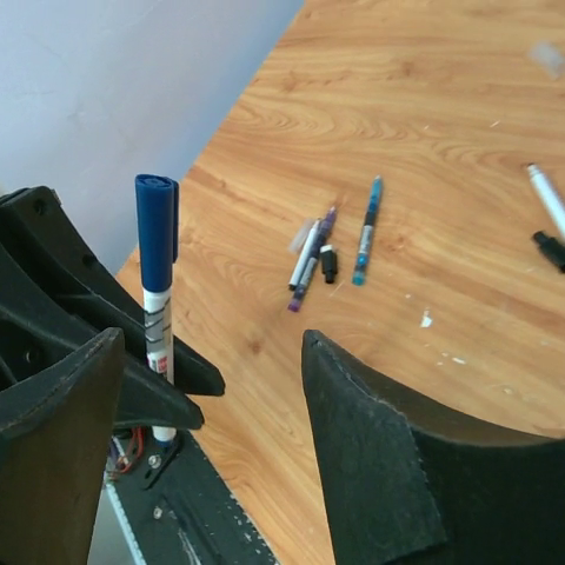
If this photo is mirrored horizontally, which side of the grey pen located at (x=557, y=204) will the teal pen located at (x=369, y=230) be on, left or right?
right
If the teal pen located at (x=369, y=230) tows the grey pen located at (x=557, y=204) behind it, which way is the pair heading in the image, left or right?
left
